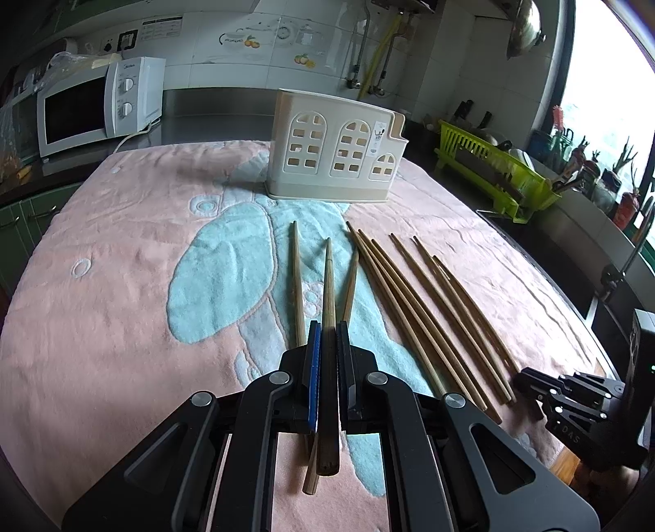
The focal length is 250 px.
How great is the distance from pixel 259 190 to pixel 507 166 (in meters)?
0.71

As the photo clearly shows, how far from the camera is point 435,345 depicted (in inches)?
7.59

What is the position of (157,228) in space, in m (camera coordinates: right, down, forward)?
(-0.187, -0.038, 0.225)

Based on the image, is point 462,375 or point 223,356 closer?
point 223,356

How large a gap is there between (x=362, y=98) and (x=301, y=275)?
3.769ft

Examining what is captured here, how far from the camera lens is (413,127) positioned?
1027 mm

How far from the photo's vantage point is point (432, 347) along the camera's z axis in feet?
0.65

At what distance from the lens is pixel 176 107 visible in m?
0.73

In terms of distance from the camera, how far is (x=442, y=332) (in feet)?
0.69

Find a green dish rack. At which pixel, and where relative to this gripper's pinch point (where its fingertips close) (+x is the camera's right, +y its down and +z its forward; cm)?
(495, 176), offset (50.9, -30.5, 49.0)

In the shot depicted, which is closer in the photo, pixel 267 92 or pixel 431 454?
pixel 431 454

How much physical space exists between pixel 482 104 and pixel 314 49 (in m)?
0.81

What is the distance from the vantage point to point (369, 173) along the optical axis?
0.34m

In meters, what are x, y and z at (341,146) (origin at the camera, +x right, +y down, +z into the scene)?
(0.014, -0.152, 0.300)

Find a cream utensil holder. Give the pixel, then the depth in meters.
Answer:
(340, 154), 0.308 meters

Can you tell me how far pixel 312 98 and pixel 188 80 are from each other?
0.89 metres

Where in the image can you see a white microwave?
(98, 107)

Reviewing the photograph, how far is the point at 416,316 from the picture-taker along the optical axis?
0.21 metres

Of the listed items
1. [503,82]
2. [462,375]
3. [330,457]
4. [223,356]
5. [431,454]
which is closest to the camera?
[431,454]

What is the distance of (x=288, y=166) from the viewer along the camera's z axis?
30.1cm
